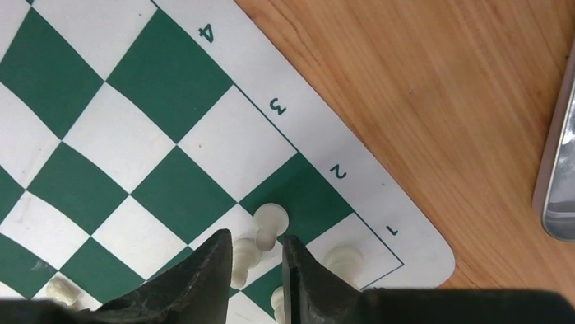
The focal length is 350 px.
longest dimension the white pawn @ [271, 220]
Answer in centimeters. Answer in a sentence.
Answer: The actual length of the white pawn @ [271, 220] is close to 2.1 cm.
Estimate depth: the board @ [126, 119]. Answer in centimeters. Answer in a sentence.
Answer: The range from the camera to the board @ [126, 119] is 14.9 cm.
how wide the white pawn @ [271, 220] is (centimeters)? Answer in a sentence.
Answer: The white pawn @ [271, 220] has a width of 1.3 cm.
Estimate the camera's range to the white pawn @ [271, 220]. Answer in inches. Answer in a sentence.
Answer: The camera sees the white pawn @ [271, 220] at a depth of 6.2 in.
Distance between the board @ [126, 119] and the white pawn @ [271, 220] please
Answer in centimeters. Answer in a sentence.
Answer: The white pawn @ [271, 220] lies at a distance from the board @ [126, 119] of about 7.6 cm.
